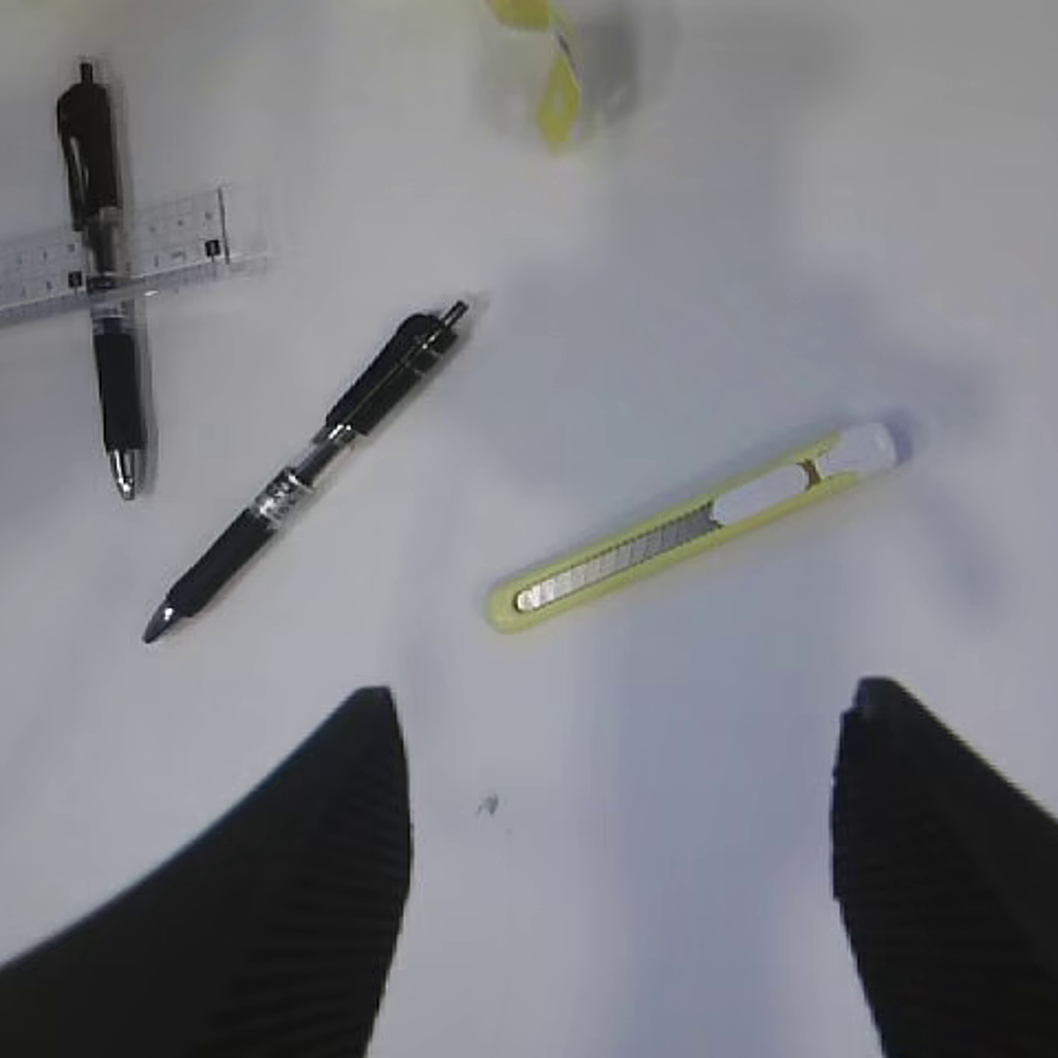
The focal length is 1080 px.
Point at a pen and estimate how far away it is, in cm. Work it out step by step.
Position in the image: (422, 340)
Edges: (174, 625), (452, 306)
Size in the image = sqrt((452 - 174)**2 + (625 - 306)**2) = 423 px
Actual size ~ 13.3 cm
Distance from the camera = focal length * actual size / size in the image = 1080 * 13.3 / 423 = 34.0 cm
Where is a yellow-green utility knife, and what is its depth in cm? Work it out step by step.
Position in the image: (856, 452)
Edges: (489, 619), (891, 437)
Size in the image = sqrt((891 - 489)**2 + (619 - 437)**2) = 441 px
Actual size ~ 12.7 cm
Distance from the camera = focal length * actual size / size in the image = 1080 * 12.7 / 441 = 31.1 cm
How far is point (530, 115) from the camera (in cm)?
33.5
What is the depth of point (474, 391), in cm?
33.3
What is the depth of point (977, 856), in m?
0.082
